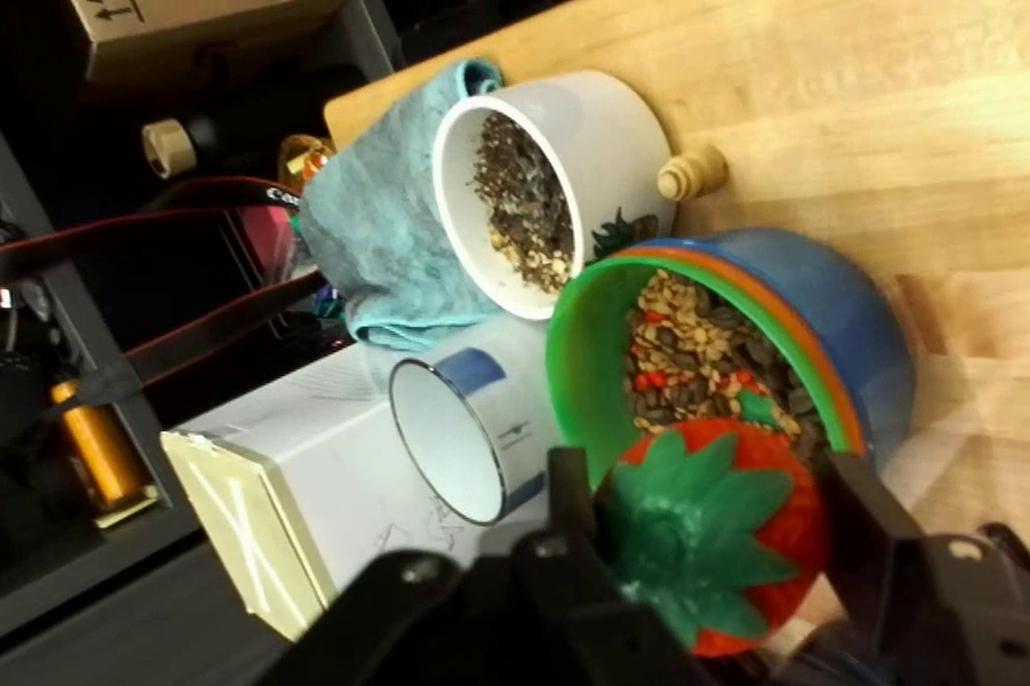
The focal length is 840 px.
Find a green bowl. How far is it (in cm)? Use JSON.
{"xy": [588, 338], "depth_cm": 29.3}
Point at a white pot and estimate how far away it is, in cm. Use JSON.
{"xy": [588, 121], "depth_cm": 28.0}
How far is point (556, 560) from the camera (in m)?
0.120
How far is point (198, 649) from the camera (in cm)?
75.0
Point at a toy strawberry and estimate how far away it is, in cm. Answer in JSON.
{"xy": [710, 499], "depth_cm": 14.5}
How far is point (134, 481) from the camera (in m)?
0.740
